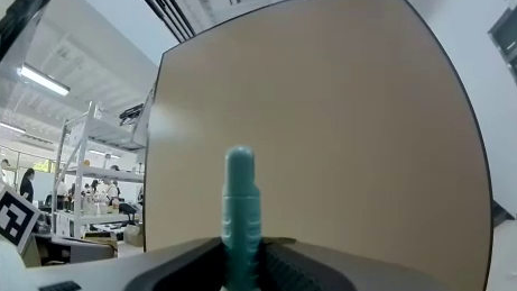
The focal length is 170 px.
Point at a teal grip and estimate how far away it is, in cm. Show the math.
Position in the image: (239, 200)
Endpoints: (222, 232), (260, 232)
Size in the image = 260 − 222 = 38 px
True size ≈ 2.3 cm
Distance from the camera = focal length × true size / size in the image = 170 × 2.3 / 38 = 10.3 cm
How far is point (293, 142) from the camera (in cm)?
33.7
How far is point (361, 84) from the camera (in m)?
0.298
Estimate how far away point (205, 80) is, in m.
0.472
